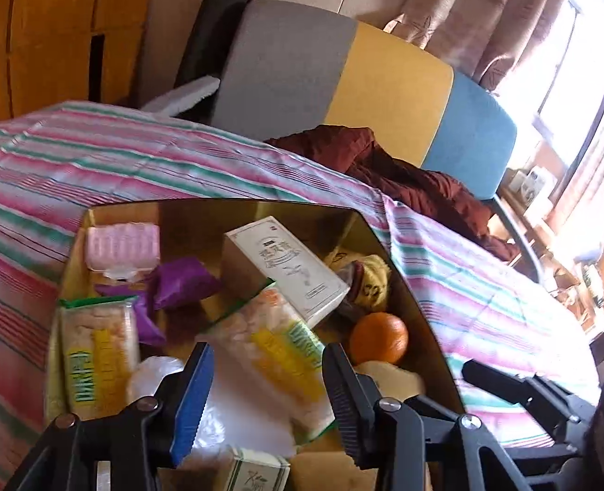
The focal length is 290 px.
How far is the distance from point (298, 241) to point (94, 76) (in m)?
1.095

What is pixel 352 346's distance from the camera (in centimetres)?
22.1

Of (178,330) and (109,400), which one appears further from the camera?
(178,330)

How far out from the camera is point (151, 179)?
0.326 meters

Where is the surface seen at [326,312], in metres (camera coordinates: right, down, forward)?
(0.019, 0.051, 0.215)

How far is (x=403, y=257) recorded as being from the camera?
39.3cm

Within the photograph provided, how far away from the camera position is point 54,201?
0.814 feet

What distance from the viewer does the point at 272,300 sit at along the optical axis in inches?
7.32

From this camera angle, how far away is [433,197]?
1.963 ft

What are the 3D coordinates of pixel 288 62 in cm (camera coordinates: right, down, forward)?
(-2.4, -61.2, 81.7)

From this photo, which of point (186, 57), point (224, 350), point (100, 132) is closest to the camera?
point (224, 350)

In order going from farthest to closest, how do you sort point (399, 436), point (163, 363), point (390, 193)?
point (390, 193)
point (163, 363)
point (399, 436)

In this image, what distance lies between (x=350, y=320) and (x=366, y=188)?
0.952ft

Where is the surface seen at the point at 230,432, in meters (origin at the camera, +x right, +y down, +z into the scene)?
(-0.040, 0.111, 0.141)

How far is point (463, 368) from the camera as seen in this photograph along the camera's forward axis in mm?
176

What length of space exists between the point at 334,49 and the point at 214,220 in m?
0.847

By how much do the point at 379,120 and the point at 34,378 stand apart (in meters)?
1.040

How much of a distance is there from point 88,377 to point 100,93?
113.1 centimetres

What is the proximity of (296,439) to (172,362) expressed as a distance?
9.2 centimetres

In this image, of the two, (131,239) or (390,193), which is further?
(390,193)

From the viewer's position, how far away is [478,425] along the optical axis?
0.200 feet

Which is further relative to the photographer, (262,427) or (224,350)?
(224,350)

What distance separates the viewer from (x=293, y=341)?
0.561ft
